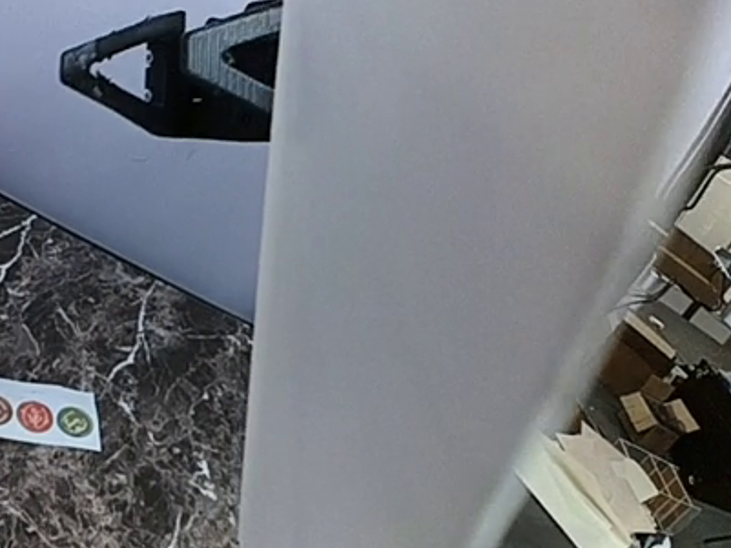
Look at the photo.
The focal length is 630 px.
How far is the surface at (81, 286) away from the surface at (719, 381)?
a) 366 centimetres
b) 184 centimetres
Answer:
a
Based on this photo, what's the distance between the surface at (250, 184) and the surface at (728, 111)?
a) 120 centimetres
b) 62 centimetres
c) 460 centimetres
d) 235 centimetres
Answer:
b
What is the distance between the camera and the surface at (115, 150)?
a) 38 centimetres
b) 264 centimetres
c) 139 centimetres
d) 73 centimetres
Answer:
d
